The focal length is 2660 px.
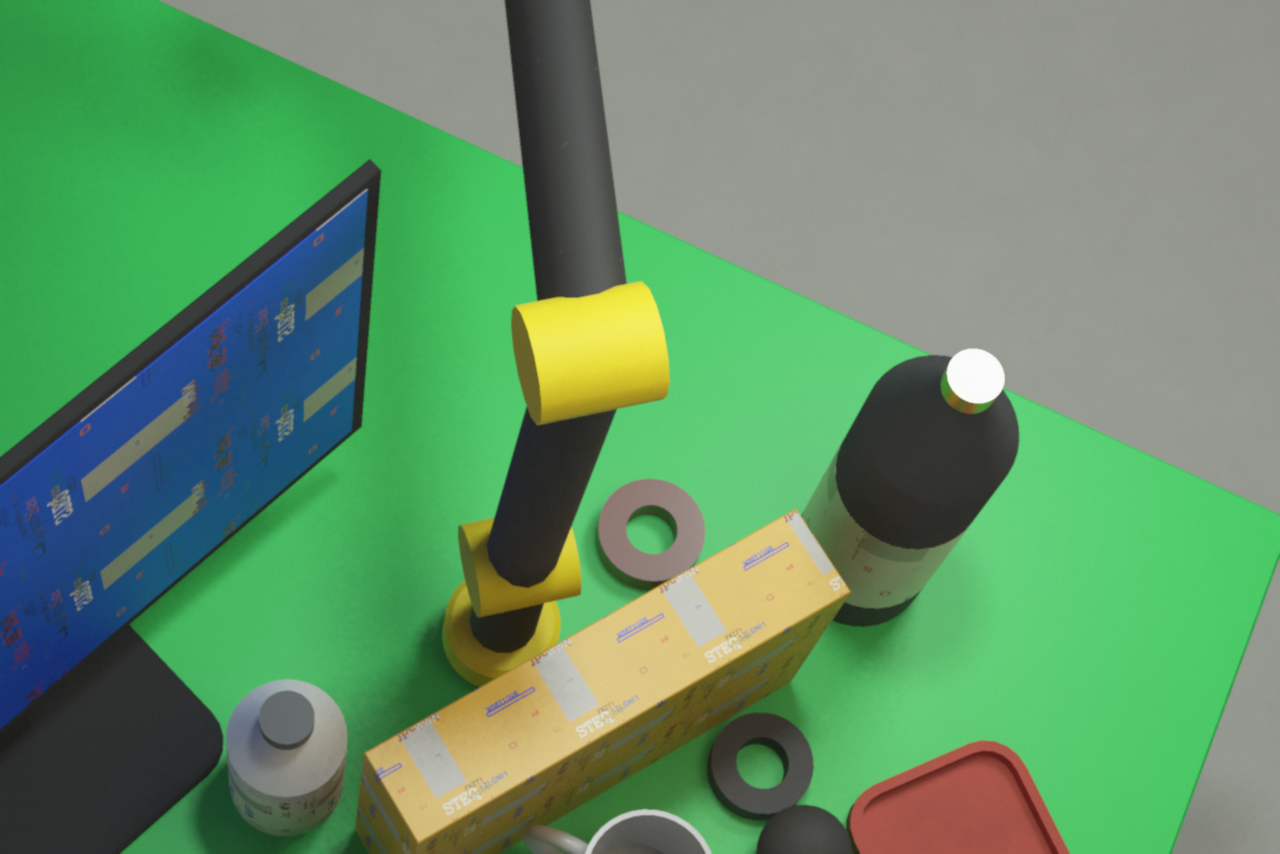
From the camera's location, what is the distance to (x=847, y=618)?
5.392ft

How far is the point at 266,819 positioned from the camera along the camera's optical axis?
5.018ft

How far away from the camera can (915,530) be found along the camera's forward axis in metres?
1.483

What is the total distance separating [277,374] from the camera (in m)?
1.374

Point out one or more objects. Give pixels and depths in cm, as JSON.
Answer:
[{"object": "bottle", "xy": [286, 757], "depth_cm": 145.4}]

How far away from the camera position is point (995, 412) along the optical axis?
1414 mm

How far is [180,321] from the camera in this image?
47.96 inches

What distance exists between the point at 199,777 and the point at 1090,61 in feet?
4.580

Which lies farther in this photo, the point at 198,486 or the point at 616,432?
the point at 616,432

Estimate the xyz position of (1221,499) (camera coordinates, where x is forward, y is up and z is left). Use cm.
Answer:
(171.8, -4.7, -37.6)

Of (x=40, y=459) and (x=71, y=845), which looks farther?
(x=71, y=845)

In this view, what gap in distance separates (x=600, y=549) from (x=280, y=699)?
0.889 ft

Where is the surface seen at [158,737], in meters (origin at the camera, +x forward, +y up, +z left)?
(1.567, -0.183, 0.284)

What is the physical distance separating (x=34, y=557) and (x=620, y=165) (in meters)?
1.292

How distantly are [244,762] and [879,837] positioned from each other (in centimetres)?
39.4

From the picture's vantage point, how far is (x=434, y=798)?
1393mm

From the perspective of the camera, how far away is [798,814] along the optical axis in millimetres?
1558

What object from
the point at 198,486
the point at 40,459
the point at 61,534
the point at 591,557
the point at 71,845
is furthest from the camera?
the point at 591,557
